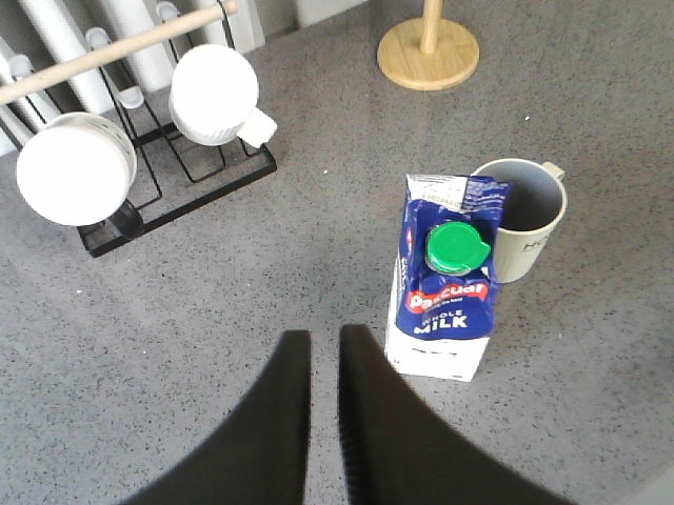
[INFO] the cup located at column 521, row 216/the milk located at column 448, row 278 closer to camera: The milk.
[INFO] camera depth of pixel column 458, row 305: 34.4 centimeters.
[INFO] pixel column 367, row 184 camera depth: 59.5 centimeters.
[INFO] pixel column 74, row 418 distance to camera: 46.8 centimeters.
